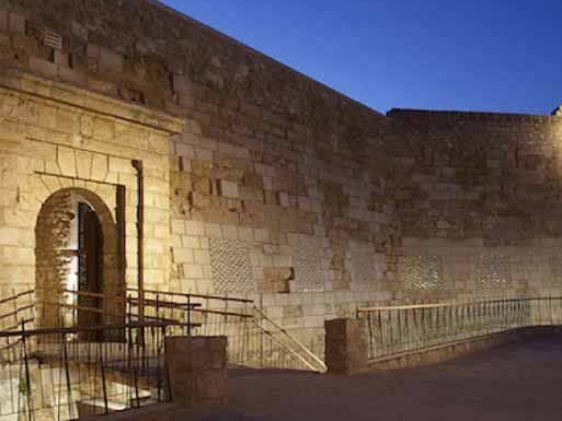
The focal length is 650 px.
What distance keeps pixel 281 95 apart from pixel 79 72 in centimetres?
475

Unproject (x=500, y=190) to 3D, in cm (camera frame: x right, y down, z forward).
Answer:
(586, -53, 1726)

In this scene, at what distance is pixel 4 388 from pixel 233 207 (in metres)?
4.89

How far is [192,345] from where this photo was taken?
5.44 m

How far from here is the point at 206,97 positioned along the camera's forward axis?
1076 cm

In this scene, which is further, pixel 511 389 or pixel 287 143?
pixel 287 143

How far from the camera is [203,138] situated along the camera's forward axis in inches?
416

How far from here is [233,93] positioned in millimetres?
11362

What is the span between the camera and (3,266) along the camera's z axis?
7216mm

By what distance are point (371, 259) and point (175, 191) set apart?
611 centimetres

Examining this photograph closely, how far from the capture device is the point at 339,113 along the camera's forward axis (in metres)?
14.4

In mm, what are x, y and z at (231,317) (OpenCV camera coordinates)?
(-793, 1729, 10453)

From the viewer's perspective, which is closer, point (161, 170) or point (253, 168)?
point (161, 170)

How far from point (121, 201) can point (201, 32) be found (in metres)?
3.50

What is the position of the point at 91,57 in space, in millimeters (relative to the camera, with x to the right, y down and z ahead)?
(-2586, -2093, 8866)

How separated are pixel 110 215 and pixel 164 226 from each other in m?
0.81

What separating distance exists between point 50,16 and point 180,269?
394 centimetres

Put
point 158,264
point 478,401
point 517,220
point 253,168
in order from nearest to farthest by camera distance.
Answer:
point 478,401
point 158,264
point 253,168
point 517,220

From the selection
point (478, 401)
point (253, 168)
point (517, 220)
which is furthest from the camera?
point (517, 220)

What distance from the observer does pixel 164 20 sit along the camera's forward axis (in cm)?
1014

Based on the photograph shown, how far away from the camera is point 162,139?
31.1 feet

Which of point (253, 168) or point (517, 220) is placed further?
point (517, 220)

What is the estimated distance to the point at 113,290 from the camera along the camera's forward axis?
29.2 feet
